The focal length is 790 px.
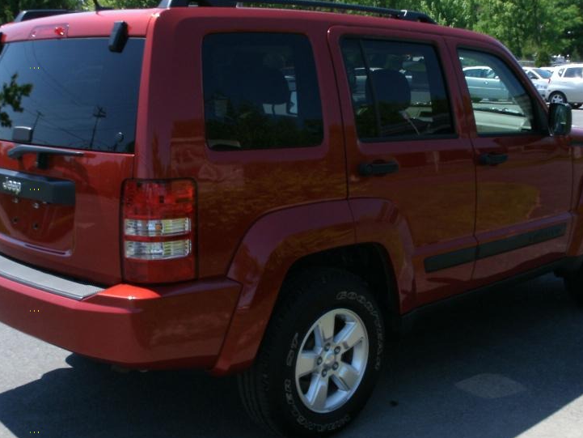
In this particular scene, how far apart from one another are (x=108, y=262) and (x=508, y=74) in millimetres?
3000

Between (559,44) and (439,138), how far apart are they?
5387 cm

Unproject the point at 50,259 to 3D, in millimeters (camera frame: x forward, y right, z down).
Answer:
(3584, -1094, 183)

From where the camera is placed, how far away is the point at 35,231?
367 centimetres

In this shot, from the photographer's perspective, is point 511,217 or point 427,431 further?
point 511,217

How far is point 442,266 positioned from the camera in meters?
4.40

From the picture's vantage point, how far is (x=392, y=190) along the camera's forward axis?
4.03 m

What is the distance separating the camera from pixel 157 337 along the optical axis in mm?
3195

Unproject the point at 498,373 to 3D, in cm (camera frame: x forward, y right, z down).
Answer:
(473, 123, 92)

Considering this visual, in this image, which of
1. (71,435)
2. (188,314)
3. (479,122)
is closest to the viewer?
(188,314)

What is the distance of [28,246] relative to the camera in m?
3.70

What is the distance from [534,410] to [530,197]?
4.61ft

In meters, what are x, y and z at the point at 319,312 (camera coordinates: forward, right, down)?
(3.67, 0.13, 0.43)

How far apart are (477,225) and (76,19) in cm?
248

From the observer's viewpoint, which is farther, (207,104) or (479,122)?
(479,122)

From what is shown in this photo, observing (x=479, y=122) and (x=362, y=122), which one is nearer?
(x=362, y=122)

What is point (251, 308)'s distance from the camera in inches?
134

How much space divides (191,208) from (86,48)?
0.91 m

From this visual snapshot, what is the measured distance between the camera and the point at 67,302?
3.32 meters

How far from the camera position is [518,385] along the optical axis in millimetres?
4542

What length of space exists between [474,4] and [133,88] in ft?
194

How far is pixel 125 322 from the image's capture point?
316 cm

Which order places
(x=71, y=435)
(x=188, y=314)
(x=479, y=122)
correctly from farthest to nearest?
(x=479, y=122)
(x=71, y=435)
(x=188, y=314)
